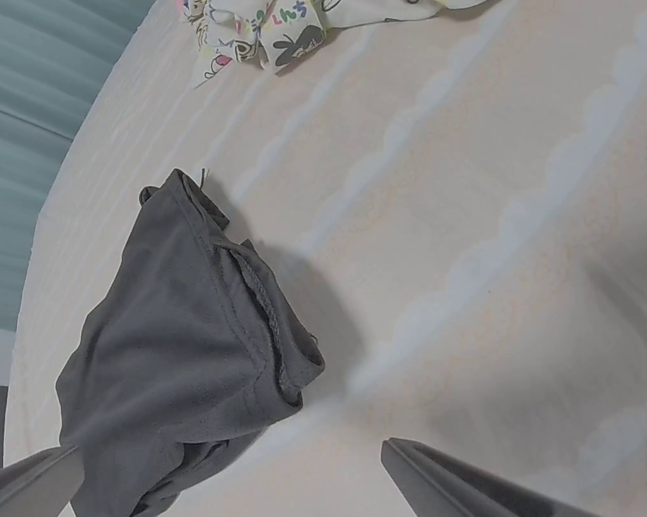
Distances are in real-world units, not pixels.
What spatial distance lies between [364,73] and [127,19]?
1.536 m

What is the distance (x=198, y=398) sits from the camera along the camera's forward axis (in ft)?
0.521

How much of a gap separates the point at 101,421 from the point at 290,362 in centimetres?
20.4

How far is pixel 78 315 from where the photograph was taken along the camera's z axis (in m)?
0.371

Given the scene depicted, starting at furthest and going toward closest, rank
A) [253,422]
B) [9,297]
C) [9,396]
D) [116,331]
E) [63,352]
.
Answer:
1. [9,297]
2. [9,396]
3. [63,352]
4. [116,331]
5. [253,422]

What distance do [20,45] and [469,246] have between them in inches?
68.28

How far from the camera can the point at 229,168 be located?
0.250 metres

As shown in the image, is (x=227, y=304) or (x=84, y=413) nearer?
(x=227, y=304)

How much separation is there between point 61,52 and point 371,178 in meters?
1.636

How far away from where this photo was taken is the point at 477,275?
0.127 m

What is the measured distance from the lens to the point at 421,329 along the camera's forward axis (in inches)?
5.22

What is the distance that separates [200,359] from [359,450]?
0.094m

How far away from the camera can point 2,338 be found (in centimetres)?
160.0

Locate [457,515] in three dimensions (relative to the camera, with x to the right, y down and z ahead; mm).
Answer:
(32, 53, 60)

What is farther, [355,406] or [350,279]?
[350,279]

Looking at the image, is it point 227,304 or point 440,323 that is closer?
point 440,323

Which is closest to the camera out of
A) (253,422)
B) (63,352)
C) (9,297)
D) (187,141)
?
(253,422)

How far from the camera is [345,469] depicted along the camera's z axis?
0.414 ft

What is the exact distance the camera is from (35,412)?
1.317ft

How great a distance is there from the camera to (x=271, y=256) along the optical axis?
19.4 cm

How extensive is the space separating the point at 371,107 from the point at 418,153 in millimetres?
47

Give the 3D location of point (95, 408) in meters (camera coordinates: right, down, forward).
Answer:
(-0.186, 0.128, 0.217)

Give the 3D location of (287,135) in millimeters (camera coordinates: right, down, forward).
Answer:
(-21, -83, 221)
